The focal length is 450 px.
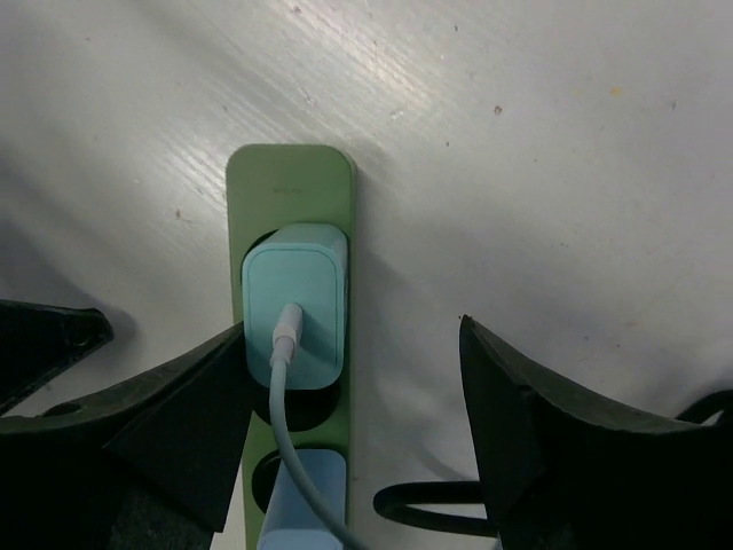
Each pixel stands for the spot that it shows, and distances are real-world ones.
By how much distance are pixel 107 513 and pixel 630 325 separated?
0.182m

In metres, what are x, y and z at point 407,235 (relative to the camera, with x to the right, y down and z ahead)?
(0.013, -0.015, 0.183)

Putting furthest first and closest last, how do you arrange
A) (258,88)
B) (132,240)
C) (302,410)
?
(132,240)
(258,88)
(302,410)

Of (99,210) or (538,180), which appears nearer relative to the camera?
(538,180)

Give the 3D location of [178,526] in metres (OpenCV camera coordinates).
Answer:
(-0.039, 0.050, 0.087)

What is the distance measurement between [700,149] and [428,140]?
9.9 centimetres

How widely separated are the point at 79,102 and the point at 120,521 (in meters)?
0.181

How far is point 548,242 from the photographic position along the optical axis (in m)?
0.176

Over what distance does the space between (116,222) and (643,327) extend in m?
0.226

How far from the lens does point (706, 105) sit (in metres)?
0.159

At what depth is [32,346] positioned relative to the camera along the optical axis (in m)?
0.175

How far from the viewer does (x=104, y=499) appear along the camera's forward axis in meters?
0.065

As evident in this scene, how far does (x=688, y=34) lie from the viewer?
0.155 metres

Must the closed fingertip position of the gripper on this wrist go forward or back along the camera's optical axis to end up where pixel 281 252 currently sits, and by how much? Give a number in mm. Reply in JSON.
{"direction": "back", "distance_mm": 25}

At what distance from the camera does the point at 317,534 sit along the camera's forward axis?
13.7 cm

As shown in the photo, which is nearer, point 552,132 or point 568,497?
point 568,497

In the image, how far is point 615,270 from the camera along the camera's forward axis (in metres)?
0.176

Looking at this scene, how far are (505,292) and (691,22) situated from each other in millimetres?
114

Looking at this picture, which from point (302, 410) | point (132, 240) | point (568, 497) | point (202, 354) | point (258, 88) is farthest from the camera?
point (132, 240)

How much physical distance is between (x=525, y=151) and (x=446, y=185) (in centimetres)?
3.2

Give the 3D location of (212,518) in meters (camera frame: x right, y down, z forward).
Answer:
(-0.038, 0.058, 0.105)

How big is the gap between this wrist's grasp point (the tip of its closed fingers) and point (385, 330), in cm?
4.5

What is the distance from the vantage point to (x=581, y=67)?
0.162 m

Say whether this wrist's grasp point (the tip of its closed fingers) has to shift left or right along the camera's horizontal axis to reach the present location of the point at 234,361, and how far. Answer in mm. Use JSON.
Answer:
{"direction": "left", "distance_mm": 33}

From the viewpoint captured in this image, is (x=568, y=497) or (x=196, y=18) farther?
(x=196, y=18)

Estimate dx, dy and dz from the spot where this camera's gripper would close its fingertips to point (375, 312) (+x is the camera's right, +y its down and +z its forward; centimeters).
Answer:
(0.5, -0.2, 4.2)

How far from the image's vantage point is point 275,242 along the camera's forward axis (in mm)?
126
